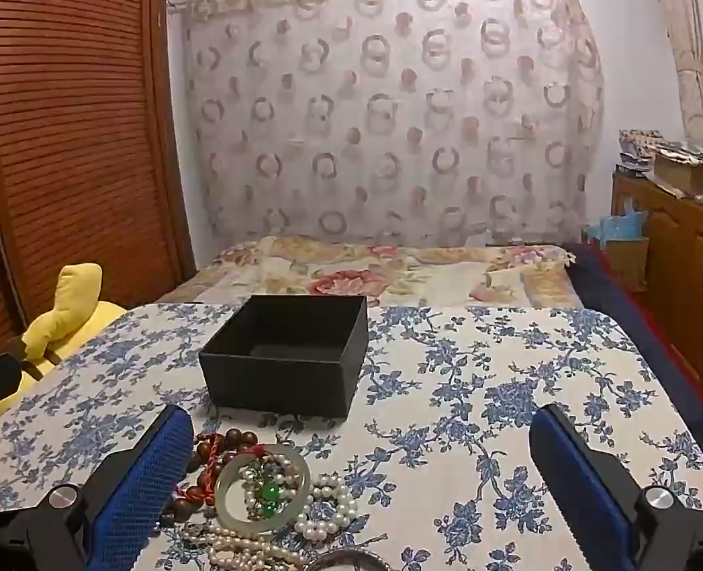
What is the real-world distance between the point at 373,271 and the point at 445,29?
1.411m

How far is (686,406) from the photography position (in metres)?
0.604

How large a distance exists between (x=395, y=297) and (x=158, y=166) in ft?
3.129

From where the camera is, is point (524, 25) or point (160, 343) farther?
point (524, 25)

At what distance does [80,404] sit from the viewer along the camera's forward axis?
36.4 cm

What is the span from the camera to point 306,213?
91.71 inches

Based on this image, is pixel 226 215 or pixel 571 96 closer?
pixel 571 96

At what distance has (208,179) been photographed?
7.678 ft

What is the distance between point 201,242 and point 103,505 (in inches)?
101.06

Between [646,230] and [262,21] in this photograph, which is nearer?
[646,230]

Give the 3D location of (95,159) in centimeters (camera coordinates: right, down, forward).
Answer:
(-75.9, -37.5, 101.5)

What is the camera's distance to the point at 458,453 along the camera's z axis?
0.285 metres

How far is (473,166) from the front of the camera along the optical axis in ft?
6.822

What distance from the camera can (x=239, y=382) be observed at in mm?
341

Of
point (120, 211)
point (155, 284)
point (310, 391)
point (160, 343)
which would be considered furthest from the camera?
point (155, 284)

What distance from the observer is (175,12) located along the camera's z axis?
1954mm

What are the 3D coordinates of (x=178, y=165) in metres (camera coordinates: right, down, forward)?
(-1.013, -0.702, 2.202)

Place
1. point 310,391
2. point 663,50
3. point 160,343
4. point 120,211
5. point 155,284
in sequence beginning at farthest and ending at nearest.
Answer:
point 663,50 > point 155,284 > point 120,211 > point 160,343 > point 310,391

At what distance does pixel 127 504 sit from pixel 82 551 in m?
0.018

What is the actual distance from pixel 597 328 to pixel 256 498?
0.409m

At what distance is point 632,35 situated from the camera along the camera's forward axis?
158.7cm

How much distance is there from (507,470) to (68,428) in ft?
1.312

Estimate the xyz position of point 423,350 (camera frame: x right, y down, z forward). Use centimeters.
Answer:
(7.5, 6.8, 42.5)
